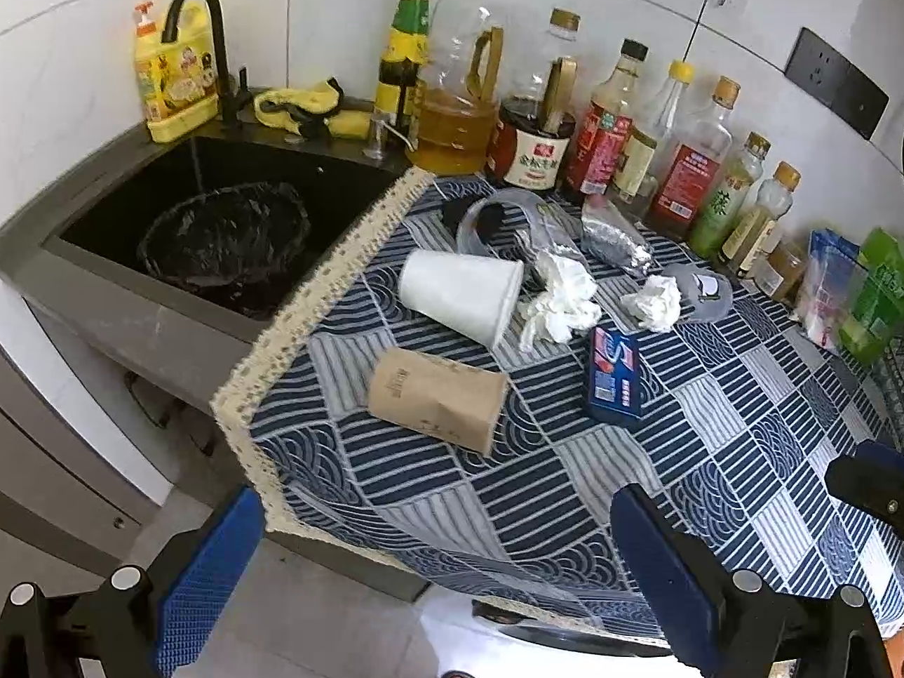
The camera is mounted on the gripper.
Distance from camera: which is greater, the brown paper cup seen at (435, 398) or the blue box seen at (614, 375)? the blue box
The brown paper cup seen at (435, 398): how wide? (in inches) approx. 2.2 in
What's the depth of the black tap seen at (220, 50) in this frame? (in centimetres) approx. 46.3 cm
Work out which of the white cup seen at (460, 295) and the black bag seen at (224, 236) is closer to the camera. the white cup
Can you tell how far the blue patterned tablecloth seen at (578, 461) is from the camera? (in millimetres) approx. 319 mm
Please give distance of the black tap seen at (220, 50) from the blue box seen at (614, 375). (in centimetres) approx. 69.5 cm
